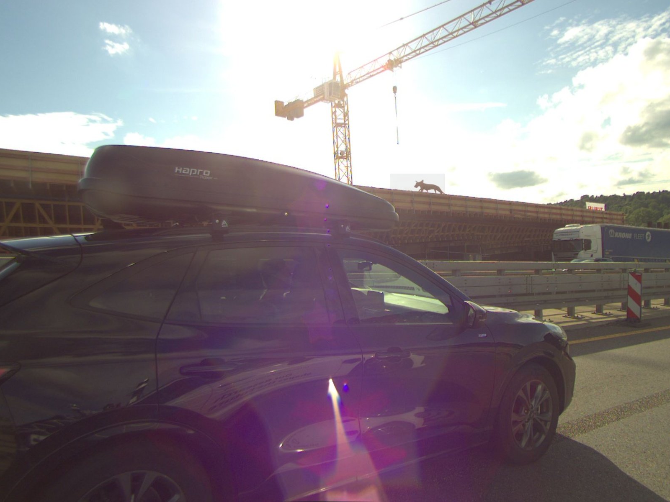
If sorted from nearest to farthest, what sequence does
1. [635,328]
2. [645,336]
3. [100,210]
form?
1. [100,210]
2. [645,336]
3. [635,328]

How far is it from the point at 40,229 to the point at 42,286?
0.32 metres

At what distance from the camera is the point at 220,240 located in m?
2.11

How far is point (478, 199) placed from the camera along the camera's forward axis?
3247 cm

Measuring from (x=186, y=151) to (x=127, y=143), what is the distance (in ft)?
0.95

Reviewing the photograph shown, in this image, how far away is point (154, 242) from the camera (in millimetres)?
1930

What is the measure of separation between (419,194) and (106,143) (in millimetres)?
28195

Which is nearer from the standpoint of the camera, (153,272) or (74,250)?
(74,250)

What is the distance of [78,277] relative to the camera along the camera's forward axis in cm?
175

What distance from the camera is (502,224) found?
37133mm

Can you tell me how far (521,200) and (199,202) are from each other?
3720 centimetres

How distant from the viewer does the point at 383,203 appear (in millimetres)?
27426

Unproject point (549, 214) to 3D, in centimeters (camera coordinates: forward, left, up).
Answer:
(3737, -1929, 312)

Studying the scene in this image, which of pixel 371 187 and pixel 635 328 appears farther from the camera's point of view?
pixel 371 187

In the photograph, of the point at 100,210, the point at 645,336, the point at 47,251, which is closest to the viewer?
the point at 47,251

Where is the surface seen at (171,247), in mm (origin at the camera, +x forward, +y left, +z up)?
(2010, 802, 19)

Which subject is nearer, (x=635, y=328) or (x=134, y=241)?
(x=134, y=241)

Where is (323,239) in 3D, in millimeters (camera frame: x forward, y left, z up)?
(2221, 62, 61)

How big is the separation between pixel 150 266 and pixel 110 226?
9.8 inches

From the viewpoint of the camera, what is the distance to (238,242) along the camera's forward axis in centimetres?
210

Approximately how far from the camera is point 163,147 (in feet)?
7.13

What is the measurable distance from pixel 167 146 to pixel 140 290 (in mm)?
741

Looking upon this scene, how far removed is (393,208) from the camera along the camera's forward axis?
2831 centimetres
